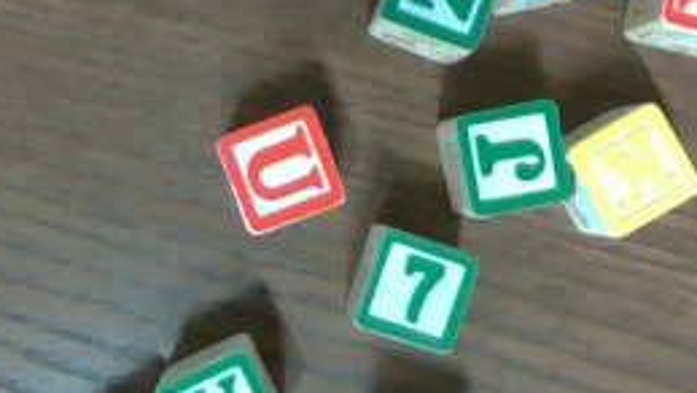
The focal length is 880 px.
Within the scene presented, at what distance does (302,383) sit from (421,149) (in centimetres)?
8.5

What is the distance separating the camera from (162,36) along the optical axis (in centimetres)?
27.9

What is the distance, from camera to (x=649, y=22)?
270 millimetres

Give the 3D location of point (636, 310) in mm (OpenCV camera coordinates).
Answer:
(93, 37, 295)

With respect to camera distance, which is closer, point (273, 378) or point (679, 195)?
point (679, 195)

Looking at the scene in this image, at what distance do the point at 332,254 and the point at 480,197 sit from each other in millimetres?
54

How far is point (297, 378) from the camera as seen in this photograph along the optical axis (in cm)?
28.5

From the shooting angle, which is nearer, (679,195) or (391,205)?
(679,195)

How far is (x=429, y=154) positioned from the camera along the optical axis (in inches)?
11.33

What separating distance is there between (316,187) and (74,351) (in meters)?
0.099

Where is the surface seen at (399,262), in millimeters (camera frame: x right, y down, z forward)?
(14, 19, 257)

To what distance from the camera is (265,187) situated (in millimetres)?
253

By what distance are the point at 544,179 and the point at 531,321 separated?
56mm

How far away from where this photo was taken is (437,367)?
29.0 centimetres

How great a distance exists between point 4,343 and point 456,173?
15.5 centimetres

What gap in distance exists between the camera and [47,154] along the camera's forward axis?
276 millimetres

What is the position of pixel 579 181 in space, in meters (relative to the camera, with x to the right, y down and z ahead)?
(0.067, -0.004, 0.263)

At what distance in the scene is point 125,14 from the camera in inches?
10.95

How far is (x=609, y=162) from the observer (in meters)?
0.262

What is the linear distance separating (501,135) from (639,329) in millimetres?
87
